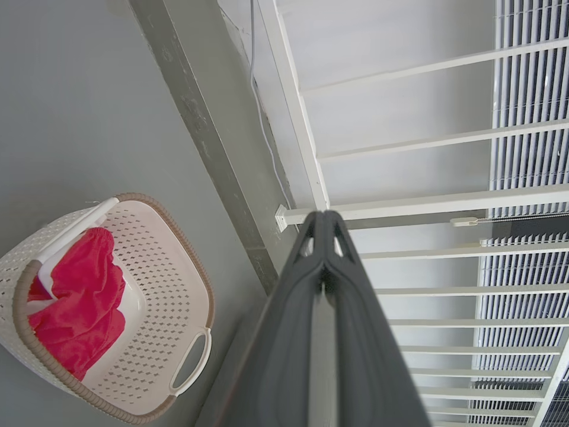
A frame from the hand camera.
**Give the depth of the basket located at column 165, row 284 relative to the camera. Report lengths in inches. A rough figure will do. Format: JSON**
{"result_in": 22}

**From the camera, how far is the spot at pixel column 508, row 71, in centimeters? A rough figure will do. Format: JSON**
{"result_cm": 65}

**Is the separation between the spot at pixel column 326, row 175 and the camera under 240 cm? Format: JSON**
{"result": true}

